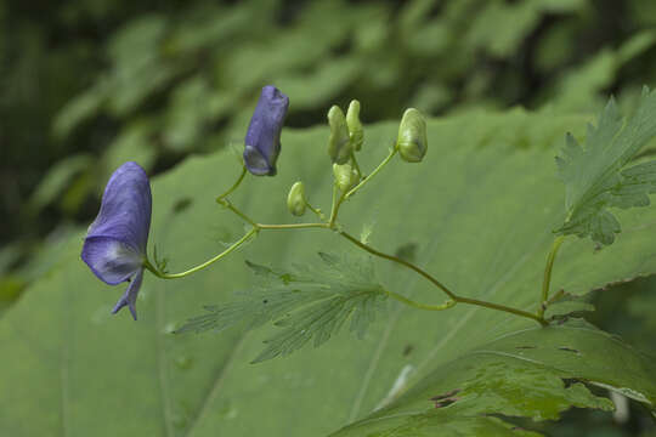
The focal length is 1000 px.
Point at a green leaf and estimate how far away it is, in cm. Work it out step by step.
Pixel: (301, 304)
Endpoints: (177, 330), (382, 287)
Size in pixels = sqrt((382 - 177)^2 + (330 - 287)^2) = 209 px
True size: about 4.4 cm
Distance from the camera = focal length * true size / size in pixels = 1000 * 4.4 / 209 = 21.1 cm
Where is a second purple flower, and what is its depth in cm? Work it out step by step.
Pixel: (265, 132)
Endpoints: (256, 175), (273, 86)
Size in pixels = sqrt((273 - 256)^2 + (175 - 86)^2) = 91 px
True size: about 2.0 cm
Distance from the camera = focal length * true size / size in pixels = 1000 * 2.0 / 91 = 22.0 cm
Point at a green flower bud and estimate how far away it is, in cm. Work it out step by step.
Pixel: (338, 136)
Endpoints: (334, 105), (340, 164)
Size in pixels = sqrt((340 - 334)^2 + (164 - 105)^2) = 59 px
True size: about 1.3 cm
Distance from the camera = focal length * true size / size in pixels = 1000 * 1.3 / 59 = 22.0 cm
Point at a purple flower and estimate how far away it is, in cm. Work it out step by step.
Pixel: (122, 233)
Endpoints: (113, 312), (129, 163)
Size in pixels = sqrt((129 - 113)^2 + (312 - 163)^2) = 150 px
True size: about 3.2 cm
Distance from the camera = focal length * true size / size in pixels = 1000 * 3.2 / 150 = 21.3 cm
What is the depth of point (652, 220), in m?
0.251
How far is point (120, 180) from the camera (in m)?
0.215
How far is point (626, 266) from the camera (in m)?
0.248
